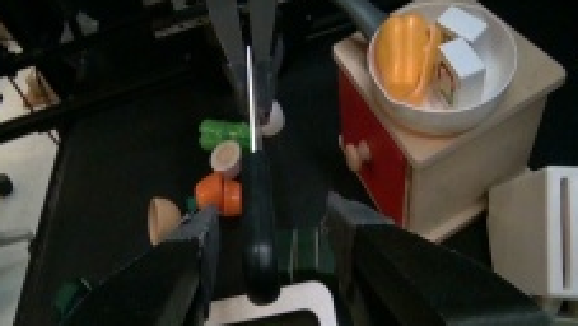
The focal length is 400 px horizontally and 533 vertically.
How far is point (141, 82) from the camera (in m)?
0.63
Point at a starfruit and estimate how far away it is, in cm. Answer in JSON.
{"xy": [406, 54], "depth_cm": 31.0}
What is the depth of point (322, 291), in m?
0.34
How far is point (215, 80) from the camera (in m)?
0.61
